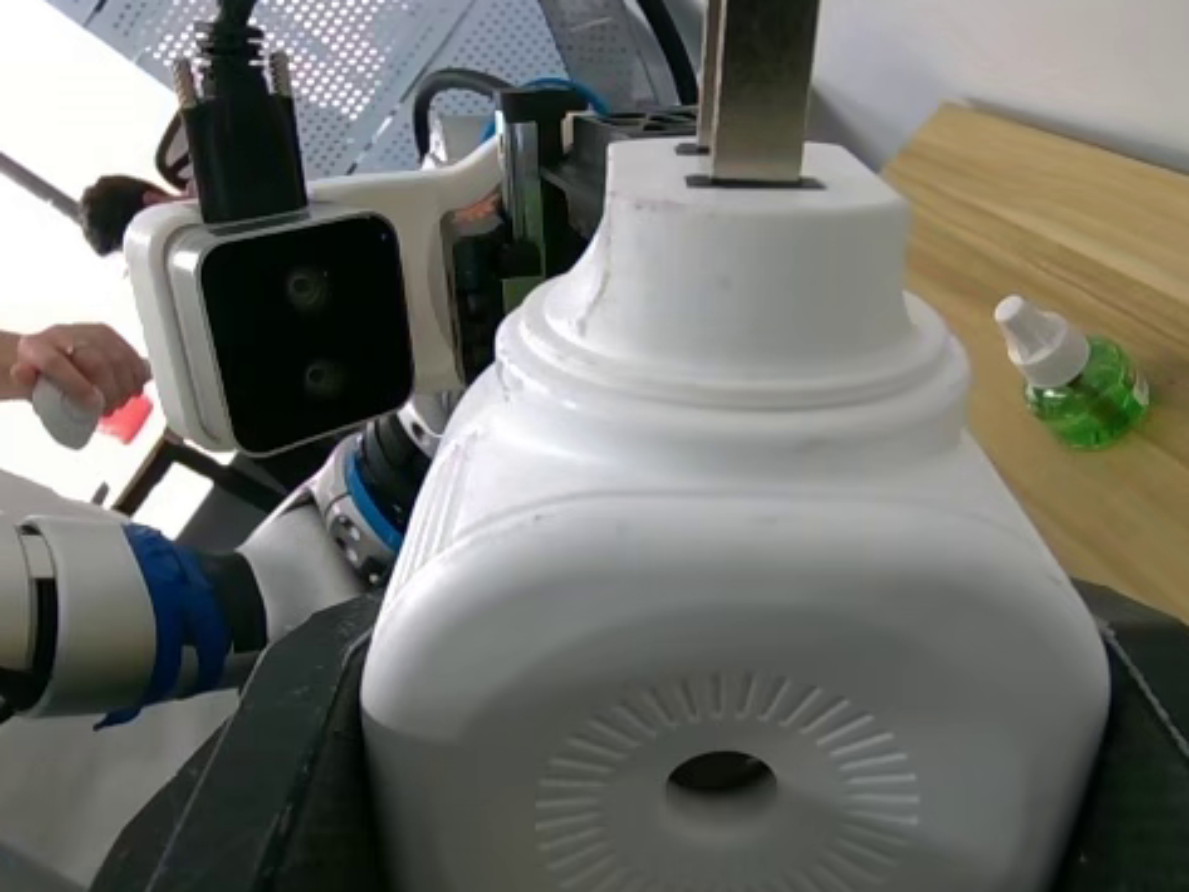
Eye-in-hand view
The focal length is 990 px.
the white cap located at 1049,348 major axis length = 2 inches
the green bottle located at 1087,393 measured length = 3 inches
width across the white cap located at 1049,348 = 1 inch
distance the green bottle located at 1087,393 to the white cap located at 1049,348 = 1 inch
